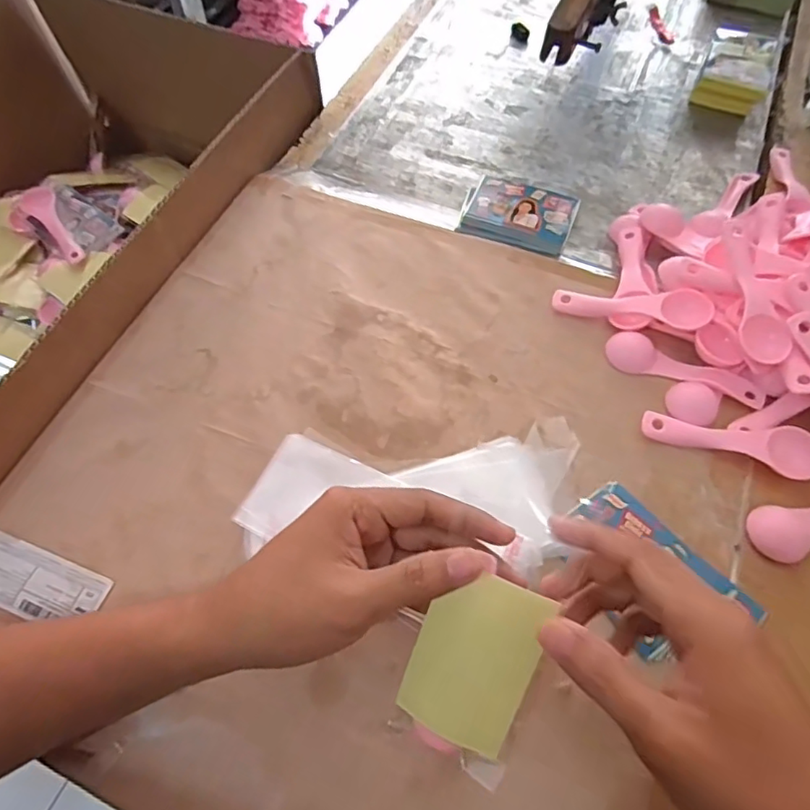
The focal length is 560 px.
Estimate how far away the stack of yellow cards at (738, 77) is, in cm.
58.6
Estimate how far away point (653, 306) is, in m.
0.421
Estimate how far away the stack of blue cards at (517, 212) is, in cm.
50.3
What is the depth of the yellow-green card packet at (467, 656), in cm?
28.9
